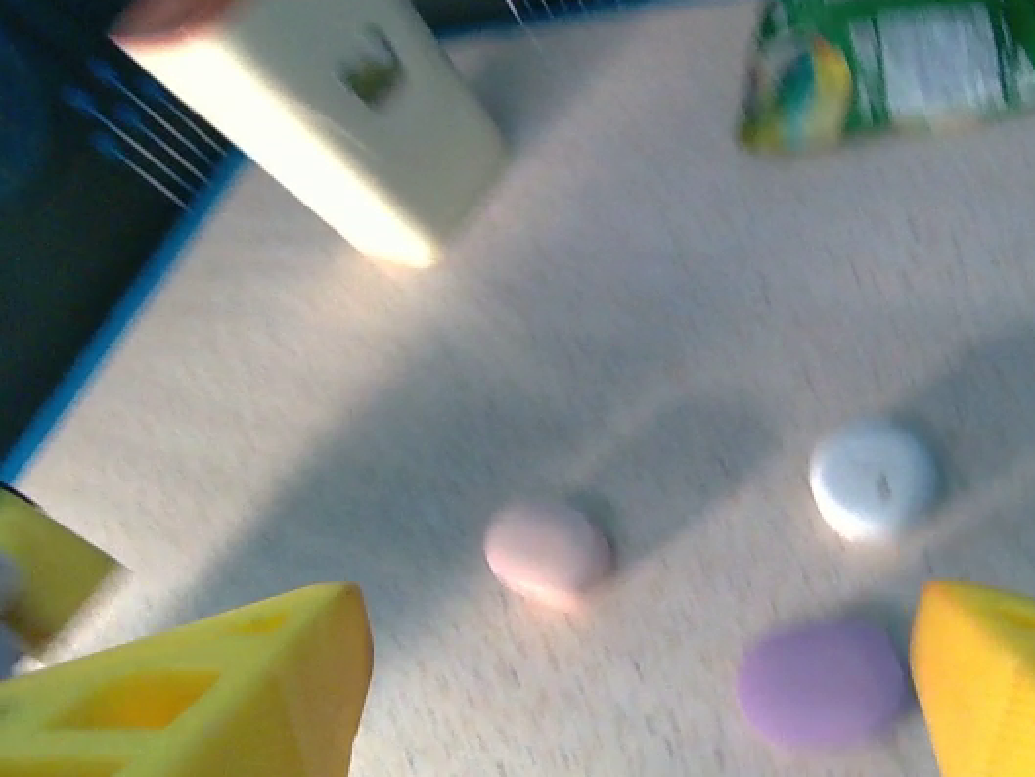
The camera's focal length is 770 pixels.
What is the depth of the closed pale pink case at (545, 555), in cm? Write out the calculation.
Actual size ≈ 4.8 cm
Edges: (523, 596), (575, 502)
Size in pixels = √((575 − 523)² + (596 − 502)²) = 107 px
Depth = focal length × actual size ÷ size in pixels = 770 × 4.8 ÷ 107 = 34.5 cm
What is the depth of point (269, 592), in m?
0.440
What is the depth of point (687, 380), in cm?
39.2
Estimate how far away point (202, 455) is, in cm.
54.1
